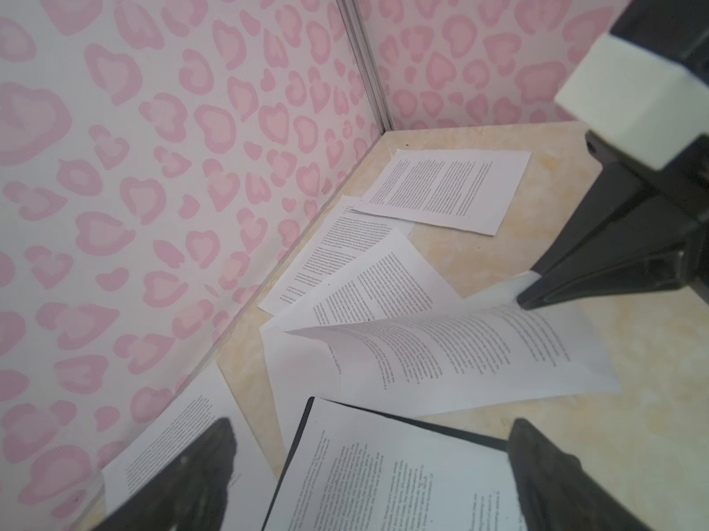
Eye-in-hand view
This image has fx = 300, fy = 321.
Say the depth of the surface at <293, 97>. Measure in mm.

618 millimetres

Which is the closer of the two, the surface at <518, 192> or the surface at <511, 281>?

The surface at <511, 281>

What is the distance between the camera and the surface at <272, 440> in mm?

397 millimetres

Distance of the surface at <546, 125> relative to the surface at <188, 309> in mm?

739 millimetres

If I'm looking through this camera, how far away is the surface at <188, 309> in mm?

537 millimetres

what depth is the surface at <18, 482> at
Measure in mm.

414 millimetres

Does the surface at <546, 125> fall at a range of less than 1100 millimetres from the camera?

Yes

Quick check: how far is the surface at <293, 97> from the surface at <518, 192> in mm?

471 millimetres

